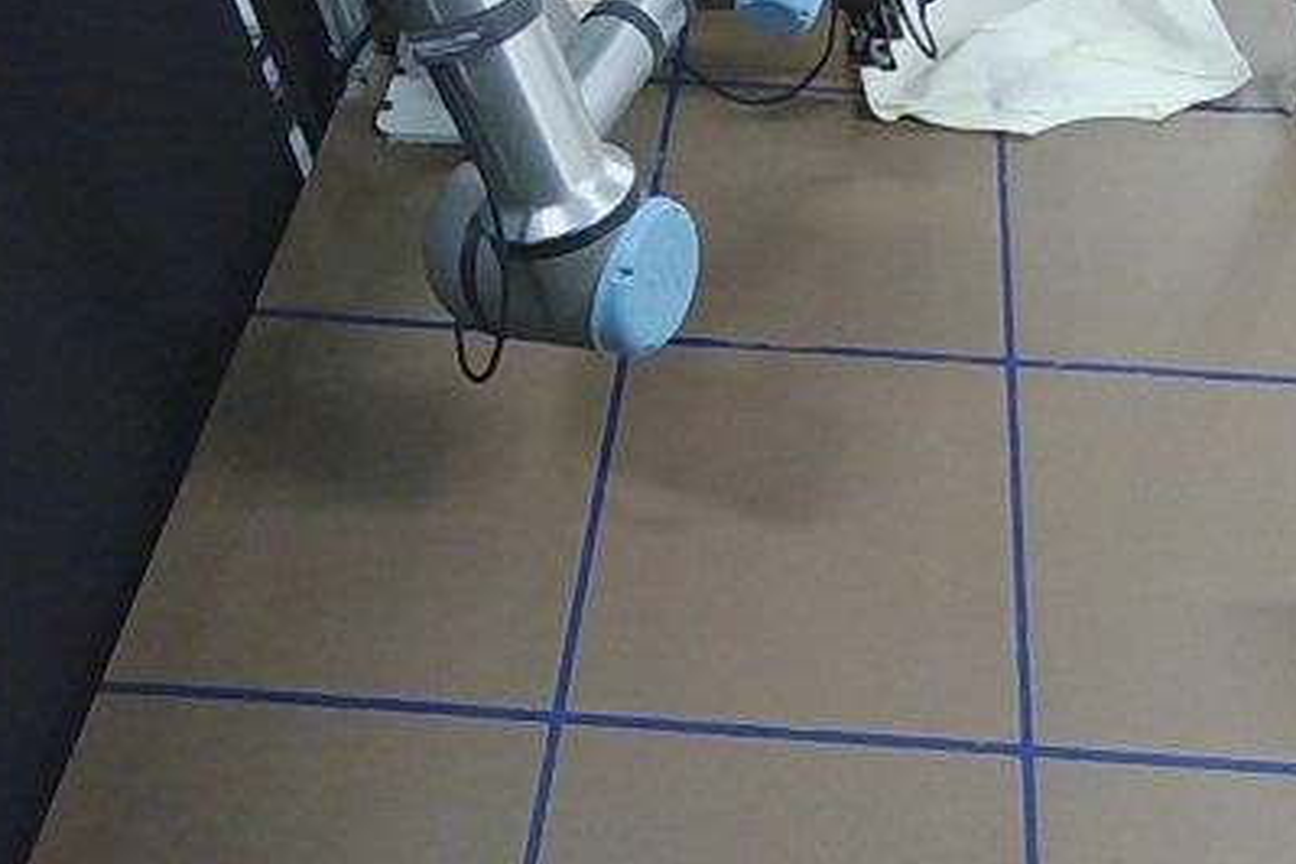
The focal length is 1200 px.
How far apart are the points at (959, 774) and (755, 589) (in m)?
0.24
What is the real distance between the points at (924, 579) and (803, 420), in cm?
20.5
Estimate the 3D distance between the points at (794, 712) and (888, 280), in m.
0.49
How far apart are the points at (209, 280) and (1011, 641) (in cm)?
89.9
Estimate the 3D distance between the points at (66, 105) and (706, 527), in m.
0.65
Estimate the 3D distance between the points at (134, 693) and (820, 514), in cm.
61.6
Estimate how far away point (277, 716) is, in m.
1.02
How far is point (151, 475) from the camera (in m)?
1.17
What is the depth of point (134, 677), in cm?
103.5
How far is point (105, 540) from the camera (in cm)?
110.9
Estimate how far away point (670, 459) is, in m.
1.16
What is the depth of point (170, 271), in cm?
118.9
